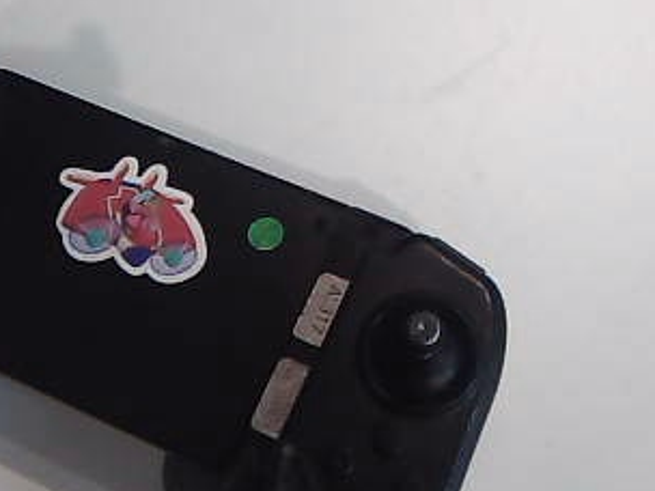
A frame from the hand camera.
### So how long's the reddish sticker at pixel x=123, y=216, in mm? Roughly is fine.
roughly 40mm

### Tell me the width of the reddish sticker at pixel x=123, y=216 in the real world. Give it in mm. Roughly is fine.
roughly 27mm

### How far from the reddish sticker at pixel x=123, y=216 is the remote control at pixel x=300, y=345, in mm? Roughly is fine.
roughly 62mm

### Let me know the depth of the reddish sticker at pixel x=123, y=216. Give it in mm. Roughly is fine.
roughly 271mm

